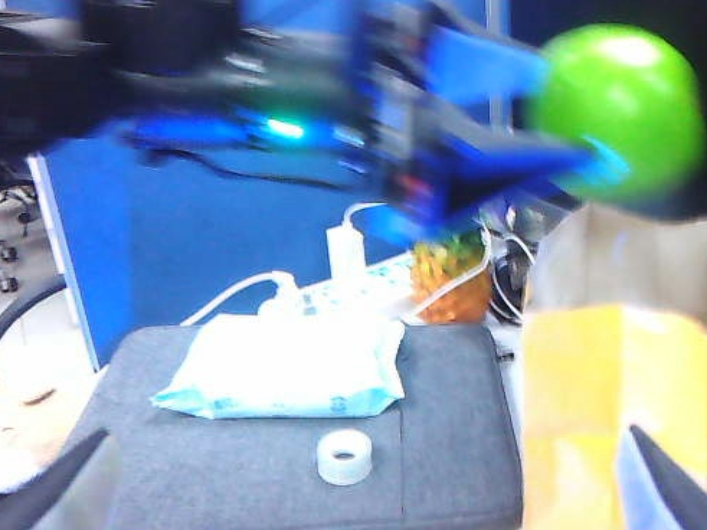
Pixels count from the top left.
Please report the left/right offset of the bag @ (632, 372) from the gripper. Just about 3.8 in to the right.
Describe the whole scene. A robot arm with a blue-fingered gripper reaches across the top of the view, holding a round green object above a paper bag on the right. Below it, a soft white package and a roll of tape rest on a dark grey padded surface. Behind them are a white power strip with cables, a pineapple-like object and a blue partition.
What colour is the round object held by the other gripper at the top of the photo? Bright green
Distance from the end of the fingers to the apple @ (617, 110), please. That's about 8.9 in.
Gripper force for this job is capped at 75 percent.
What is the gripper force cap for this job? The gripper force is capped at 75 percent.
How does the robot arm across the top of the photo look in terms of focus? Blurry
